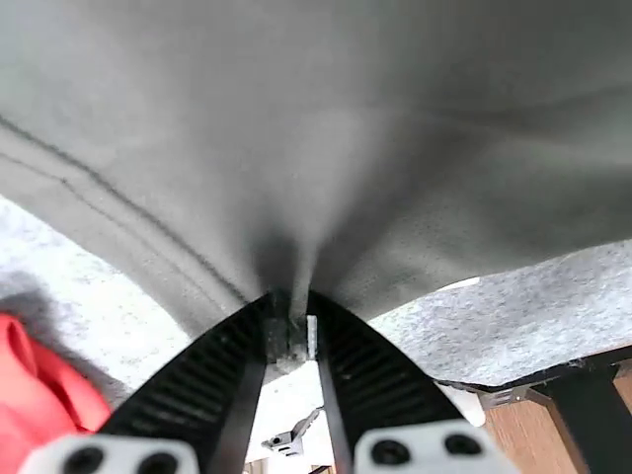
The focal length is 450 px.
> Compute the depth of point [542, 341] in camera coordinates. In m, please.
0.226 meters
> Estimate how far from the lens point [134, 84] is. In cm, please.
9.2 centimeters
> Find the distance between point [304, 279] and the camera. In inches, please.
5.6 inches
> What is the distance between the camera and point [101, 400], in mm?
179 millimeters
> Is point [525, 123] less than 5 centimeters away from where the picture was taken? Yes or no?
no
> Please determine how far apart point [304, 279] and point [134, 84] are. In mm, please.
75 millimeters
